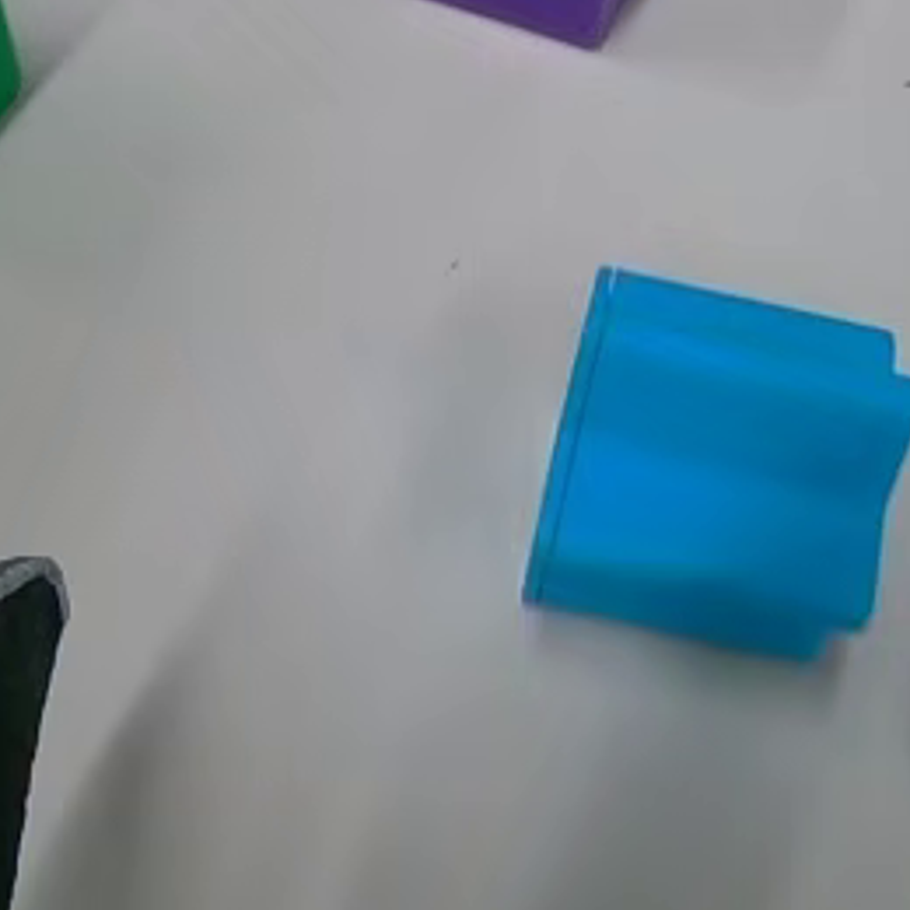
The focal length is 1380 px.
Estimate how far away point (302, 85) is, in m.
0.180
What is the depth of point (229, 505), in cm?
14.2
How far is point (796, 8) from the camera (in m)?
0.190
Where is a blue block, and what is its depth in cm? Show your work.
Pixel: (736, 432)
Opposite edges: (558, 431), (885, 506)
Apparent size = √((885 − 558)² + (506 − 431)²) = 335 px
Real size ≈ 3.0 cm
Depth = focal length × real size / apparent size = 1380 × 3.0 / 335 = 12.4 cm
